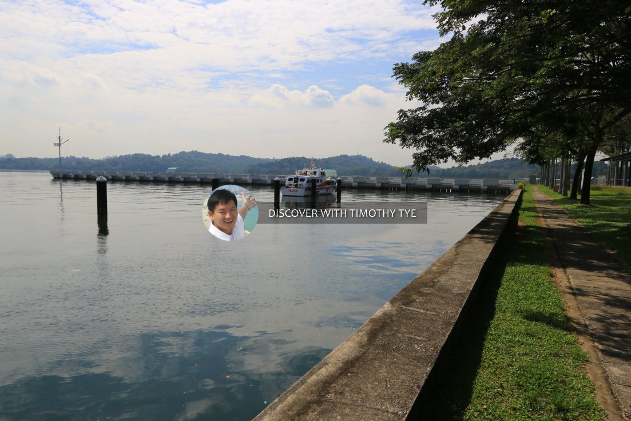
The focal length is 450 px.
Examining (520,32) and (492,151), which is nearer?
(520,32)

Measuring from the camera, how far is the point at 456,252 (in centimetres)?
962

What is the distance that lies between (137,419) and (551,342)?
447 centimetres

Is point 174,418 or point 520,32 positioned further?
point 520,32

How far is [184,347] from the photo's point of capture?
5.97 metres

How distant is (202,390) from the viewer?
486 centimetres

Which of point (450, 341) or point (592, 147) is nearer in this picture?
point (450, 341)

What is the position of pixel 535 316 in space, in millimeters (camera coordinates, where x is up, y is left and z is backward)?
(-1419, -2950, -5986)

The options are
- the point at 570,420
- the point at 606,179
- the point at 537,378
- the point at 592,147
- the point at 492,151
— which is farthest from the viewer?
the point at 606,179

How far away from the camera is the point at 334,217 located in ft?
84.5

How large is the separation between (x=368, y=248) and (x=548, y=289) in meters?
7.22

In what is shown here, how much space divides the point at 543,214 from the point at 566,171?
2361 cm

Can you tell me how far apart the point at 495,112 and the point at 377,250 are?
622 cm

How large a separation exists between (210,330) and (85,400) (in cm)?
217

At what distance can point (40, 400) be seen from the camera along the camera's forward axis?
4.66m

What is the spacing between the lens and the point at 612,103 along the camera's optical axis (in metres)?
15.9

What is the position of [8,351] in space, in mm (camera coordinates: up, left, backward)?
(-1841, 3999, -5798)

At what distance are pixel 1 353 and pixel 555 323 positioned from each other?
713 centimetres

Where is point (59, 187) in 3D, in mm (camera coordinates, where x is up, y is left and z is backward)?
(2756, 31323, -54582)

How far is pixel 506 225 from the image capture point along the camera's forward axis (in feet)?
47.1

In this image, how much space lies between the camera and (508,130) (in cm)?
1512

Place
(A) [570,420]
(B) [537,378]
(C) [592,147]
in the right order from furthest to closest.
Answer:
(C) [592,147]
(B) [537,378]
(A) [570,420]

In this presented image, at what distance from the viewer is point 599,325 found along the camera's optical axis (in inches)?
220
